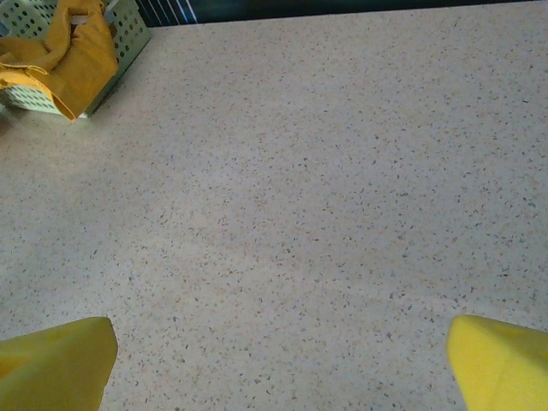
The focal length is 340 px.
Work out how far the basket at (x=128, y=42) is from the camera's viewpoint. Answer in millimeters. 528 millimeters
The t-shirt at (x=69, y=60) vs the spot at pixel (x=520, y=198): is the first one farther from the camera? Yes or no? yes
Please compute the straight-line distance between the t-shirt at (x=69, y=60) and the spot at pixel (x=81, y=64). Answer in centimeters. 1.4 centimeters
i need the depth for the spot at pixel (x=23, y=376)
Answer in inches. 2.5 inches
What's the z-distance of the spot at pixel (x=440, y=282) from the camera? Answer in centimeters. 26.7 centimeters
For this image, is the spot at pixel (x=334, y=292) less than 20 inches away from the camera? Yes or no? yes
